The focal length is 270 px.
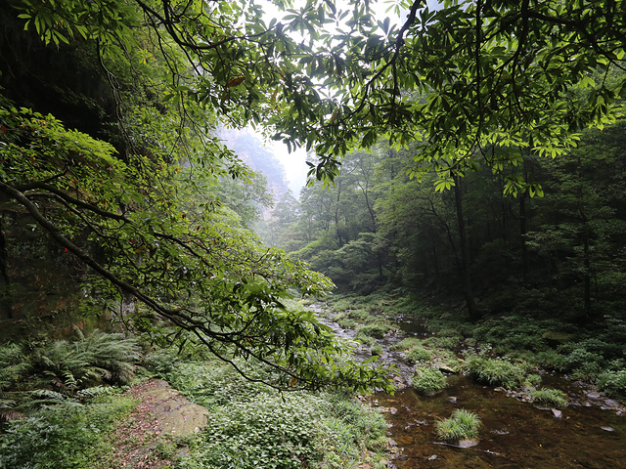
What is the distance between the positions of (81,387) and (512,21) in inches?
284

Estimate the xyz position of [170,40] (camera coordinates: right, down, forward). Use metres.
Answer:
(-2.59, -3.56, 5.02)

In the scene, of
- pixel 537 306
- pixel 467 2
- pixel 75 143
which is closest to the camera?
pixel 467 2

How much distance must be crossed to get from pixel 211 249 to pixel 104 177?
1.26 metres

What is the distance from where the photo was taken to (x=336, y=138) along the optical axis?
214 centimetres

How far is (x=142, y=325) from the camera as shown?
273 cm

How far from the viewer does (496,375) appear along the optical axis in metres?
7.20

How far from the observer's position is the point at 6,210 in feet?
16.6

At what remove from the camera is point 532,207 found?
12.6 meters

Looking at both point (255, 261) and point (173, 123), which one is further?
point (173, 123)

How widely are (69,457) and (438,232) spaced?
1887 centimetres

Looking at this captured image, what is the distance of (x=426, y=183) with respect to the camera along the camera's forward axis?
48.0 ft

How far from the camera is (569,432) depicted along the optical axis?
5104mm

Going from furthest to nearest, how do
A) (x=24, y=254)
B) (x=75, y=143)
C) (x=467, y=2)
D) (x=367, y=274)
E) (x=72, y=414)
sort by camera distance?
1. (x=367, y=274)
2. (x=24, y=254)
3. (x=72, y=414)
4. (x=75, y=143)
5. (x=467, y=2)

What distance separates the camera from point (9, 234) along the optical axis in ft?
16.8

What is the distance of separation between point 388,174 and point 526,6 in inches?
897

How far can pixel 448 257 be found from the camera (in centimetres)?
1857

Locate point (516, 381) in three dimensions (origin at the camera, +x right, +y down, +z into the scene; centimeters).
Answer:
(563, 405, 705)

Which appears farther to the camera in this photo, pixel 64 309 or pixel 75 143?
pixel 64 309

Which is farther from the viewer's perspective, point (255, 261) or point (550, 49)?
point (255, 261)

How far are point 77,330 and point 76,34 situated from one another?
241 inches

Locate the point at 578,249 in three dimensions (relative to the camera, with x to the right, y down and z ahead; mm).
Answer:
(9364, 535, 8900)

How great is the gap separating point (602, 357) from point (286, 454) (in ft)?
29.5
